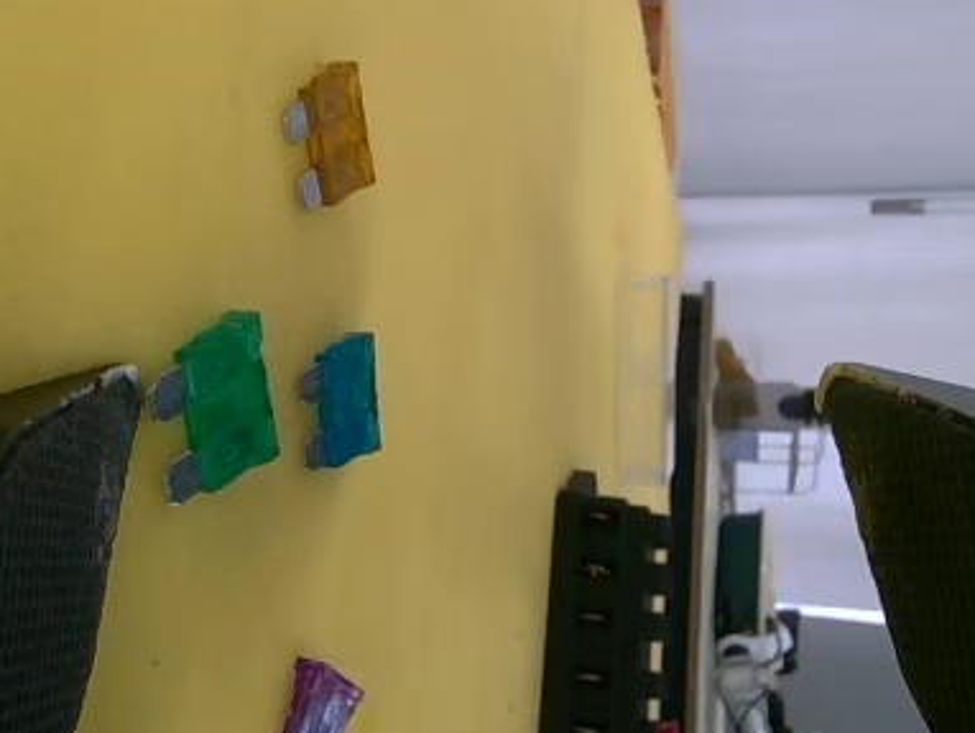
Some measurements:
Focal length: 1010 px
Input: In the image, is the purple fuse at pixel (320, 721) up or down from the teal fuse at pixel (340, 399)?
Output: down
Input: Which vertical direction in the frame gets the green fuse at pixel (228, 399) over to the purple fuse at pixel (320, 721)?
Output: down
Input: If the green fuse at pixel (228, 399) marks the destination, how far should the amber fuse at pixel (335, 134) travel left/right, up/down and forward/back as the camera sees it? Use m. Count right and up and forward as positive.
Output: [-0.011, -0.037, -0.031]
